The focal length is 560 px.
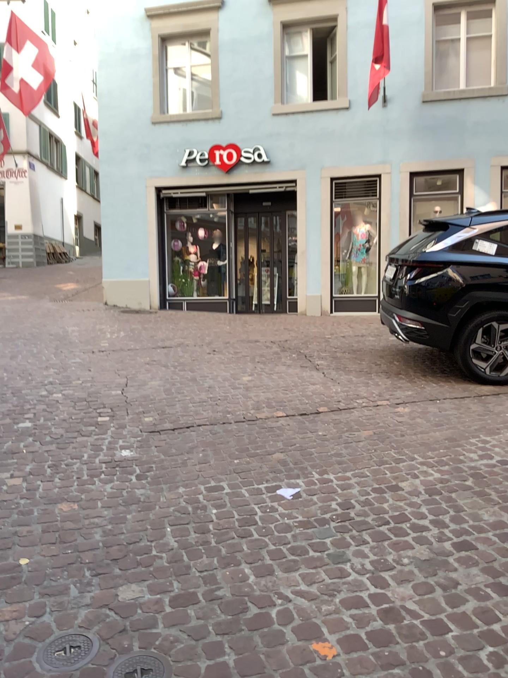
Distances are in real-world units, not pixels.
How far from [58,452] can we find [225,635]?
2.06 m

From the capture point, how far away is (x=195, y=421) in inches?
169

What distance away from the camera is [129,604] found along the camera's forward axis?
2166 mm

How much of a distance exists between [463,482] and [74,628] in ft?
7.15

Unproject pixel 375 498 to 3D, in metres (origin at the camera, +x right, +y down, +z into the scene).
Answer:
(0.65, 0.87, 3.03)

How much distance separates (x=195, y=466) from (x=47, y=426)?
1336 mm

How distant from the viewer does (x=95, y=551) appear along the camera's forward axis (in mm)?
2521

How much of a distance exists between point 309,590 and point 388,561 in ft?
1.37

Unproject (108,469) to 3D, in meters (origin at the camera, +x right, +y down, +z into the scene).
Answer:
(-0.89, 0.80, 3.42)

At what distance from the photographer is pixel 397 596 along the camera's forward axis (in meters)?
2.22

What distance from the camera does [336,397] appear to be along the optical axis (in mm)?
4879

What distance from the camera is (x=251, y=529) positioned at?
107 inches

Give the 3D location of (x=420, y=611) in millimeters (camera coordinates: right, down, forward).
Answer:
(626, 1038, 2125)

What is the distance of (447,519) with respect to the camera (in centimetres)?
280

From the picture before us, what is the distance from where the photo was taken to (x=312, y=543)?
2.60 meters

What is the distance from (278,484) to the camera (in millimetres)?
3195
